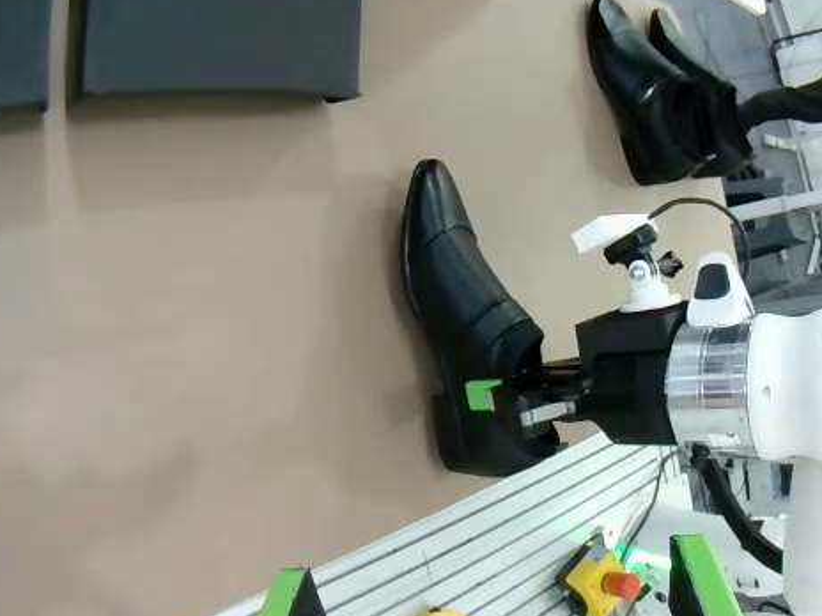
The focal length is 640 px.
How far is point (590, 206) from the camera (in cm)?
73.0
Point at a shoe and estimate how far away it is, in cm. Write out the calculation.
Pixel: (480, 338)
Edges: (442, 162), (508, 474)
Size in the image = sqrt((508 - 442)**2 + (474 - 162)**2) = 319 px
Actual size ~ 27.1 cm
Distance = focal length * actual size / size in the image = 640 * 27.1 / 319 = 54.4 cm
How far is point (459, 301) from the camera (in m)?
0.510
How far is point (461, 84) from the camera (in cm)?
60.5
